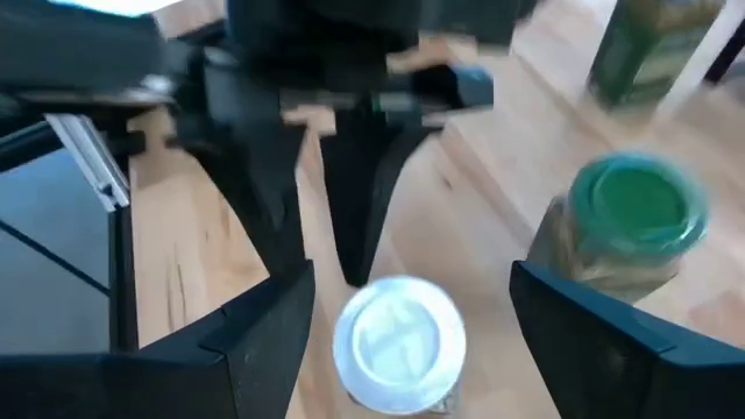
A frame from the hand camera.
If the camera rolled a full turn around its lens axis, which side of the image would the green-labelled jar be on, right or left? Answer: right
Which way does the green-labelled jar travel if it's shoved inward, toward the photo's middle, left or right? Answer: left
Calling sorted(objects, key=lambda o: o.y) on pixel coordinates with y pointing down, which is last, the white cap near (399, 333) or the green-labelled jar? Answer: the white cap
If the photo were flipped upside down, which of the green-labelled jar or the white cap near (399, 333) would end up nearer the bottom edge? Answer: the green-labelled jar
